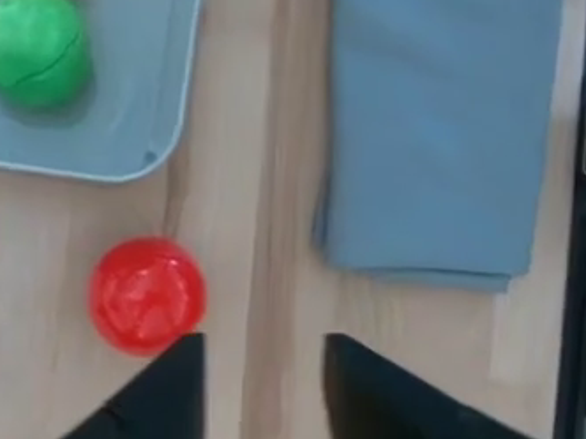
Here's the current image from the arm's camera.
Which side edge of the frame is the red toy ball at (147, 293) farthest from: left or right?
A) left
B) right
B
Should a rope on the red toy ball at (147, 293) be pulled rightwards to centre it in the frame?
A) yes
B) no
A
